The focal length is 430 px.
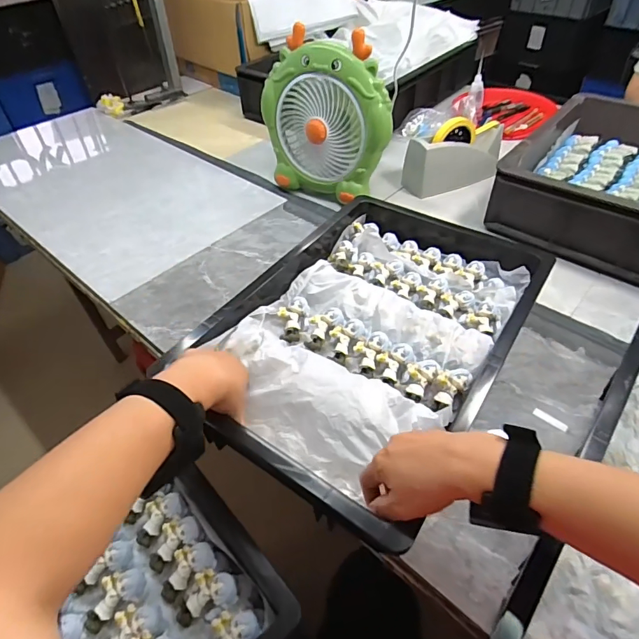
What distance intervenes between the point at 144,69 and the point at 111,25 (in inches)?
6.19

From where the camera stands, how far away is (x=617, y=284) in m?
0.591

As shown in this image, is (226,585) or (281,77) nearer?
(226,585)

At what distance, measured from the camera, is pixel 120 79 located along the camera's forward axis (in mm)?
1573

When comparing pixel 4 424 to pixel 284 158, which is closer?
pixel 284 158

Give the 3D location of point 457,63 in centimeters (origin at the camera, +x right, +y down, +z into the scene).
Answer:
(33.0, -61.2, 102.8)

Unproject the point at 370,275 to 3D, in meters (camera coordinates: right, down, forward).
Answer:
(0.073, -0.063, 0.608)

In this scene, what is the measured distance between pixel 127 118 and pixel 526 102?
0.944 m

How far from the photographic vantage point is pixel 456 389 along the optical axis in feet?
1.493

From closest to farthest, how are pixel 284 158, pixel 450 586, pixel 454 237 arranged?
1. pixel 450 586
2. pixel 454 237
3. pixel 284 158

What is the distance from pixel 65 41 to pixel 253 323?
1.633 meters

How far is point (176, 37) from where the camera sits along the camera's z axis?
1.143 meters

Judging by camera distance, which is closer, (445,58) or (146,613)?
(146,613)

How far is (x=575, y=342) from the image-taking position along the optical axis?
21.63 inches

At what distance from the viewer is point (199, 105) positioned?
108.4cm

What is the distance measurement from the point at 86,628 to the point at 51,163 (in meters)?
2.212

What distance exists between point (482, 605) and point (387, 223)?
19.45 inches

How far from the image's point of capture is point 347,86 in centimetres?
66.5

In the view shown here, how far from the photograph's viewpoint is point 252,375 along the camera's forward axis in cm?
48.2

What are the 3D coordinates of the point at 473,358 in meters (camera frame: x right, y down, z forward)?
(0.174, 0.043, 0.484)

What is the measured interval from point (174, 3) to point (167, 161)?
1.698 ft

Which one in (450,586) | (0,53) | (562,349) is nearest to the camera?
(450,586)

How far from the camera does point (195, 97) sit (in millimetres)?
1115
